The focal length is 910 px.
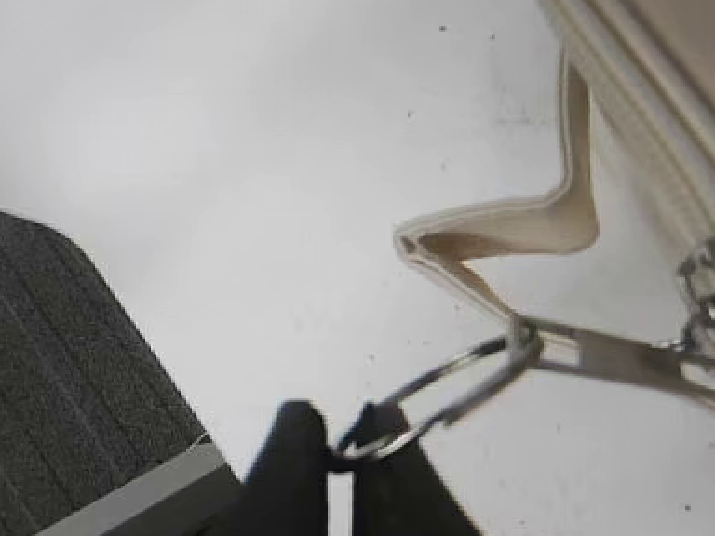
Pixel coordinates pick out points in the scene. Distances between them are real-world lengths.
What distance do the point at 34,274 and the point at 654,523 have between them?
108.0cm

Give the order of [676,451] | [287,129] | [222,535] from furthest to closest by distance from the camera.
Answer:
[287,129] > [676,451] > [222,535]

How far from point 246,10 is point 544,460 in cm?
16.7

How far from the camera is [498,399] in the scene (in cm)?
25.1

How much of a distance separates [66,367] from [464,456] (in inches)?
38.99

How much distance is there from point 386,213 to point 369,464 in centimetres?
17.4

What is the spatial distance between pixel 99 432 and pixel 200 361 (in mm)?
898

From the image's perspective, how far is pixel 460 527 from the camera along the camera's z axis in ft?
0.286

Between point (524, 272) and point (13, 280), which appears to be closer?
point (524, 272)

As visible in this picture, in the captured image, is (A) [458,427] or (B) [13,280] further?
(B) [13,280]

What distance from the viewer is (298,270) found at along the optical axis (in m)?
0.277

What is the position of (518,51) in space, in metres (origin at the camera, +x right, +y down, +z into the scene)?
(0.046, -0.062, 0.262)

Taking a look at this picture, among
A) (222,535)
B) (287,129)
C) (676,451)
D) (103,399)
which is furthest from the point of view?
(103,399)

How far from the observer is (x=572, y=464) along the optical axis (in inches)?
9.52

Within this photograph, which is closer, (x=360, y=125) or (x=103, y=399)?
(x=360, y=125)

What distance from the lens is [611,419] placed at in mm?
240

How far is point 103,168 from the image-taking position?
0.307 m

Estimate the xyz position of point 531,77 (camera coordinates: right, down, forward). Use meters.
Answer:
(0.049, -0.054, 0.259)

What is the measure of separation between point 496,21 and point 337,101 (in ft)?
0.171

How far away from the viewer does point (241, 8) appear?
11.65 inches

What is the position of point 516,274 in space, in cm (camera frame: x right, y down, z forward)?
(4.4, 0.2, 25.4)

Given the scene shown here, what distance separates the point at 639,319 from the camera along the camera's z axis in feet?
0.790

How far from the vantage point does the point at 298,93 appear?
0.935 feet
